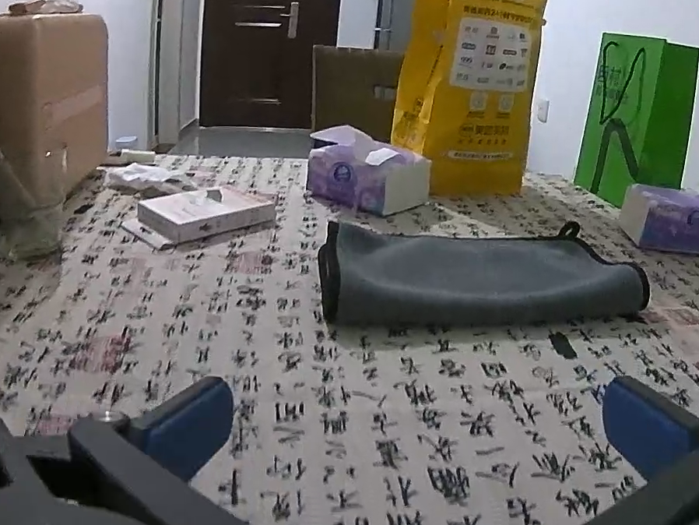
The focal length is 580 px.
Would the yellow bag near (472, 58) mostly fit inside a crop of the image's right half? yes
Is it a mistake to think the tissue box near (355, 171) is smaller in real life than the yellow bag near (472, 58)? no
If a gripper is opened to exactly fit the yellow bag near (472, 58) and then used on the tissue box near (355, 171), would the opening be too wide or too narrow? too wide
